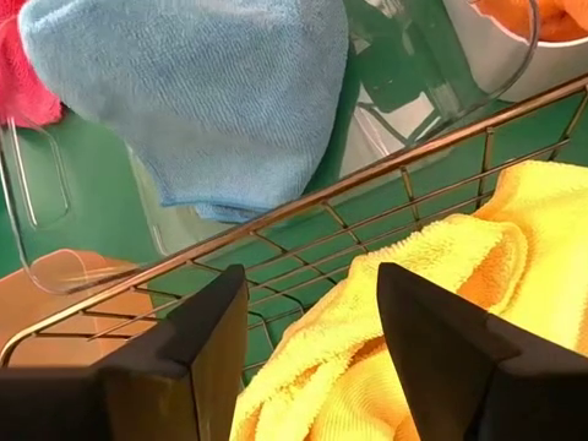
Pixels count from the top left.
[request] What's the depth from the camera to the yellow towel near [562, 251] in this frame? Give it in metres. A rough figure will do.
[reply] approximately 0.15 m
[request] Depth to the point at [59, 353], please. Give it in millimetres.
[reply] approximately 308 mm
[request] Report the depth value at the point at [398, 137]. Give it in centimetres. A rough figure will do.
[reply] approximately 25 cm
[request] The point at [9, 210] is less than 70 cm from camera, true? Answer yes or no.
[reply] yes
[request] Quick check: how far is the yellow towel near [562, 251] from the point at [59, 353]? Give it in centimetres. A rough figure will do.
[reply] approximately 34 cm
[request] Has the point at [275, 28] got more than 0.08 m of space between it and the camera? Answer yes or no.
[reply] yes
